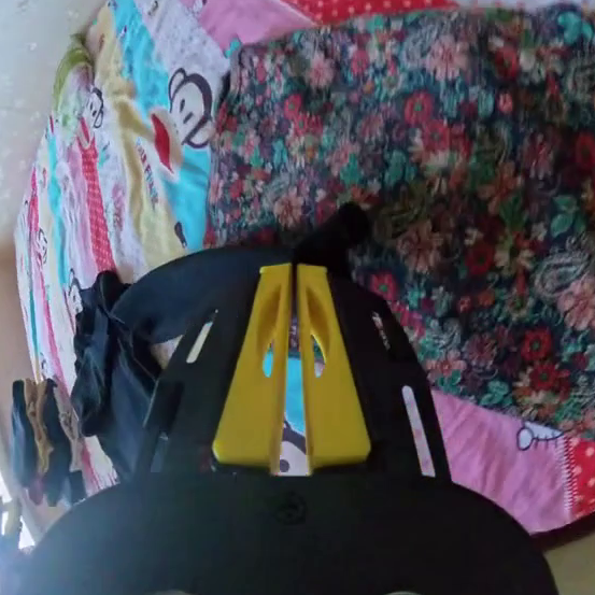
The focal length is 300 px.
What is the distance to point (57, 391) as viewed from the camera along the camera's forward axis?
36.40 inches

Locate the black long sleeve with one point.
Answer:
[105, 384]

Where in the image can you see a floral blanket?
[547,179]

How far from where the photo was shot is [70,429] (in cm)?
90.7

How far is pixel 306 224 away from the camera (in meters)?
0.267

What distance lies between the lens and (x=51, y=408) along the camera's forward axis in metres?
0.887

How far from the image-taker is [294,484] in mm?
51

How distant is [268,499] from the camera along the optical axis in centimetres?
4.9
